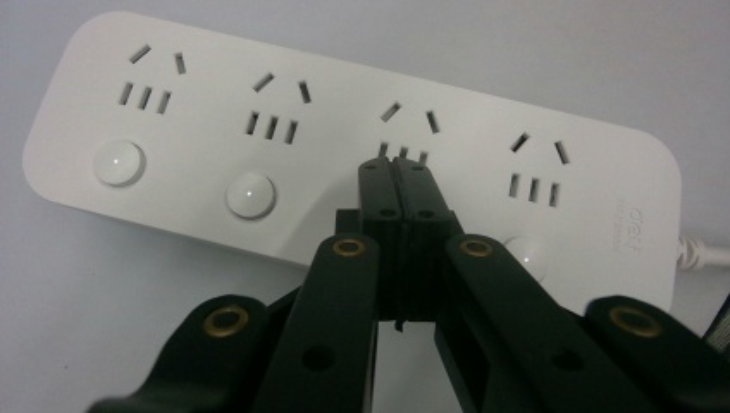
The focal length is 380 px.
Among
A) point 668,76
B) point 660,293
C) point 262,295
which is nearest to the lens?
point 660,293

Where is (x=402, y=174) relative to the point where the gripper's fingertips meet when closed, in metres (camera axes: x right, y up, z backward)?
(0.000, 0.010, 0.016)

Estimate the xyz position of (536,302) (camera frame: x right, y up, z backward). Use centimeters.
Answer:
(2.8, -1.6, -6.2)

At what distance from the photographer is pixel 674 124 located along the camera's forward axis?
155 mm

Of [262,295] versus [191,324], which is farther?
[262,295]

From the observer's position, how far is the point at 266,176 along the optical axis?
0.378ft

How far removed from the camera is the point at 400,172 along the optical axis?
0.318 feet

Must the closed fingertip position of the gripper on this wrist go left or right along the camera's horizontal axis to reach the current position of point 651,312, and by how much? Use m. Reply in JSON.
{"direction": "right", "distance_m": 0.038}

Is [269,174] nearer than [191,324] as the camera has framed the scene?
No

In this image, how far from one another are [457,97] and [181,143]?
0.09m

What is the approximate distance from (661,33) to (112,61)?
219 millimetres

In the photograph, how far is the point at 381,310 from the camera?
85mm

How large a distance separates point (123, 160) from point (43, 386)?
0.291 ft

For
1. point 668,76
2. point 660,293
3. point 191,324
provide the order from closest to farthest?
1. point 191,324
2. point 660,293
3. point 668,76

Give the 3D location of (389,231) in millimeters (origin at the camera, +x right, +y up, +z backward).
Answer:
(5, -5, -81)

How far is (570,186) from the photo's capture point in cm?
11.7

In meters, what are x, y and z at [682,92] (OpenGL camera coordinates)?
(0.135, 0.049, -0.158)

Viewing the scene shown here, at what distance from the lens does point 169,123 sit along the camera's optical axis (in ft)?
0.39

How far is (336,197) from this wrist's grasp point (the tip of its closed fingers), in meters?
0.02

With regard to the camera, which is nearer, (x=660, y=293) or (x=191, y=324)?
(x=191, y=324)

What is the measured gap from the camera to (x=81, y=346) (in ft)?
0.44

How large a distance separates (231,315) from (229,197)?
0.06 m

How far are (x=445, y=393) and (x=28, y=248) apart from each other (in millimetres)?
164

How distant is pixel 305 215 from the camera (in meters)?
0.11

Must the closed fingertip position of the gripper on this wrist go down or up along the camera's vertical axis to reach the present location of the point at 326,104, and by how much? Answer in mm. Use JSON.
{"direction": "up", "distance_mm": 35}

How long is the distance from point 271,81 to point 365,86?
31mm

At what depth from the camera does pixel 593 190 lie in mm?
117
